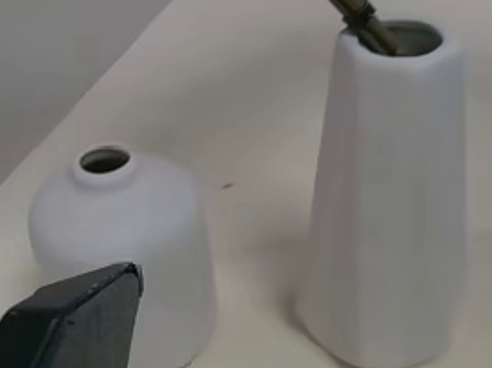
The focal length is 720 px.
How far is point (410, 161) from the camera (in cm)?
25.6
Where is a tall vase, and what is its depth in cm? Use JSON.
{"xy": [383, 285], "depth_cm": 28.4}
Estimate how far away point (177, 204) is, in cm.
27.9
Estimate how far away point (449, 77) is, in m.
0.244
